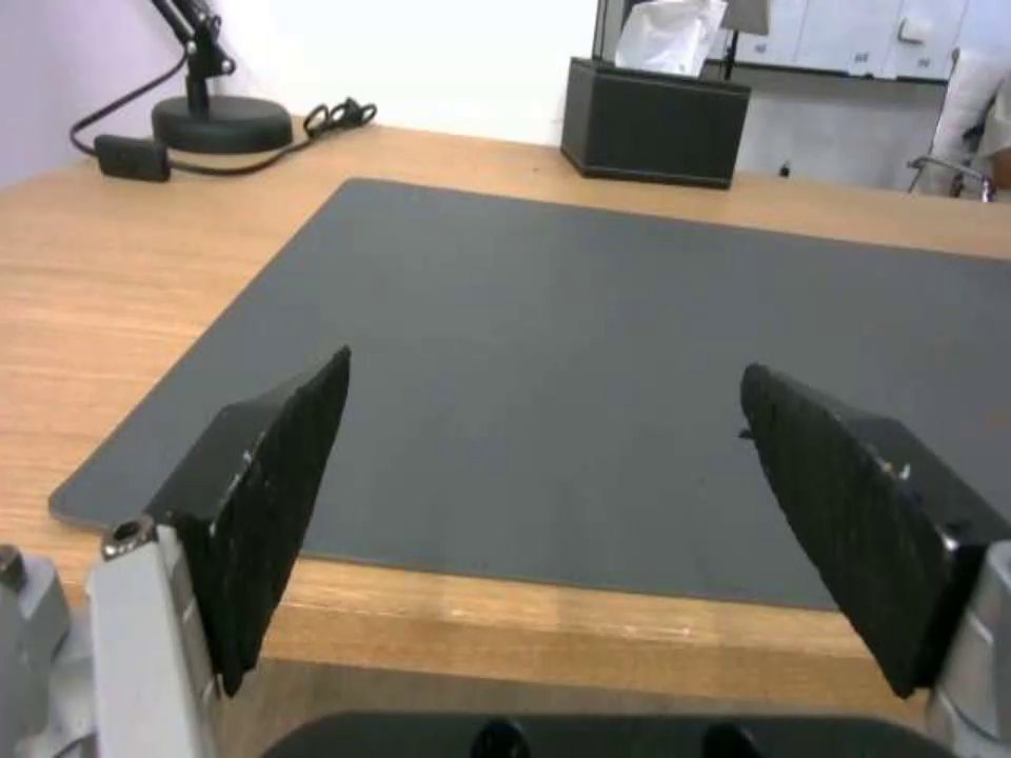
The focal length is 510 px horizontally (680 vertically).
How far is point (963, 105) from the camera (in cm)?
188.9
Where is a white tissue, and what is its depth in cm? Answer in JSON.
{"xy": [669, 35], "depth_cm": 62.2}
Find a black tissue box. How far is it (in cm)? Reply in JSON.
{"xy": [637, 124], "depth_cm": 61.1}
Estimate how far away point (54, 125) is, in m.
0.720
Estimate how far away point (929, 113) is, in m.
2.768
